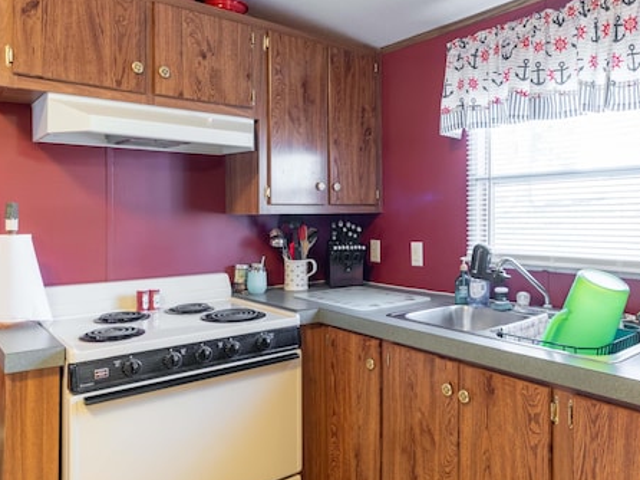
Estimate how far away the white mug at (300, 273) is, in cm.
260.9
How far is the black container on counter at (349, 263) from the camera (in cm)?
276.4
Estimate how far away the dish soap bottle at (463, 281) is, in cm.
225.6
